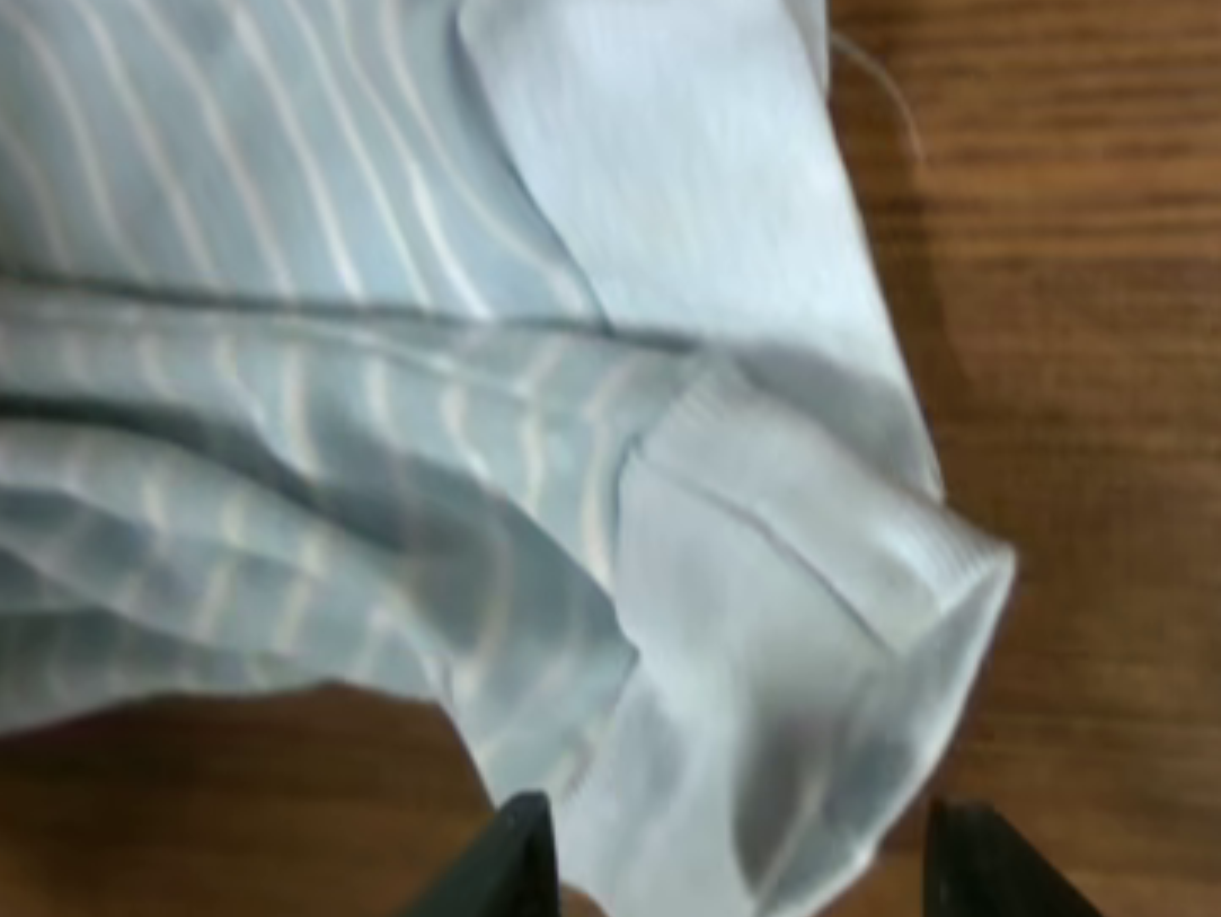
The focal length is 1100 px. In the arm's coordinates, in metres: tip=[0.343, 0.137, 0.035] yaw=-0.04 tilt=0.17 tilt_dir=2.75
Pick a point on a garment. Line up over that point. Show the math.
Garment: at (292, 329)
Where the gripper would land: (796, 721)
Error right in the image ≈ -0.062 m
Error up in the image ≈ 0.034 m
Image right, in the arm's axes = (cos(yaw), sin(yaw)) = (cos(-0.04), sin(-0.04)) = (0.999, -0.040)
Image up, in the arm's axes = (-sin(yaw), cos(yaw)) = (0.040, 0.999)
Move = error right × image right + error up × image up = -0.062 × (0.999, -0.040) + 0.034 × (0.040, 0.999) = (-0.061, 0.036) m
New position = tip + move = (0.343, 0.137) + (-0.061, 0.036) = (0.282, 0.173) m
Length of the move = √((-0.061)² + 0.036²) = 0.071 m
Already lined up (within 0.02 m)? 0.071 ≥ 0.02, so no
